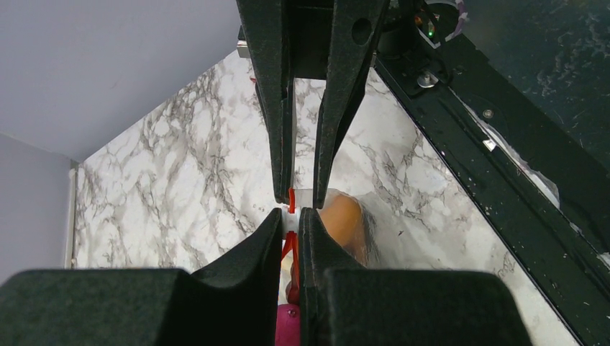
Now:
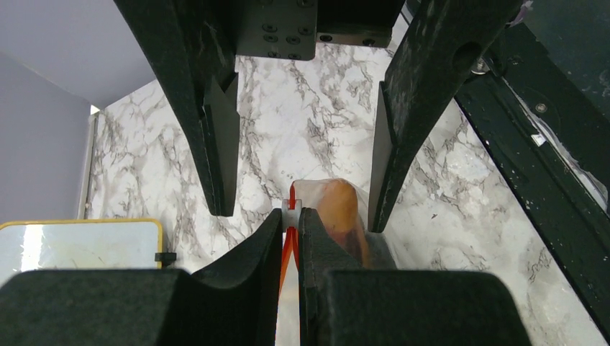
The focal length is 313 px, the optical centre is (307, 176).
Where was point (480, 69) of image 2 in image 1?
[428, 82]
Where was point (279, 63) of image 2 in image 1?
[242, 98]
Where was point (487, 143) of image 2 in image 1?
[442, 153]
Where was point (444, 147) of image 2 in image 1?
[403, 163]
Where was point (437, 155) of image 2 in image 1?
[397, 171]
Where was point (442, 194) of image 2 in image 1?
[406, 209]
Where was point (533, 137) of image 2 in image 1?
[484, 143]
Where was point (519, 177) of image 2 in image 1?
[476, 184]
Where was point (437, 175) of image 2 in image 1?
[399, 191]
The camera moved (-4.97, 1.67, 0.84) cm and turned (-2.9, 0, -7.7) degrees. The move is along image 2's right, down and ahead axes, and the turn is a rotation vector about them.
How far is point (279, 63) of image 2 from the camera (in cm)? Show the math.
Match in image 1: (242, 98)
Lens distortion: small
Corrected for the turn = (242, 98) rotated by (2.9, 0, 7.7) degrees = (253, 73)
Parallax in x = 253 - 279 = -26 px
Pixels from centre = 253 - 307 = -54 px
Depth = (focal length × move right - pixels from centre × move ahead) / parallax = (313 × (-4.97) - (-54) × 0.84) / (-26) = (-1555.61 - (-45.36)) / (-26) = -1510.25 / (-26) = 58.1 cm
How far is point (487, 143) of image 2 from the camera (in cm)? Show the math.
Match in image 1: (442, 153)
Lens distortion: small
Corrected for the turn = (442, 153) rotated by (2.9, 0, 7.7) degrees = (445, 155)
Parallax in x = 445 - 487 = -42 px
Pixels from centre = 445 - 307 = 138 px
Depth = (focal length × move right - pixels from centre × move ahead) / parallax = (313 × (-4.97) - 138 × 0.84) / (-42) = (-1555.61 - 115.92) / (-42) = -1671.53 / (-42) = 39.8 cm
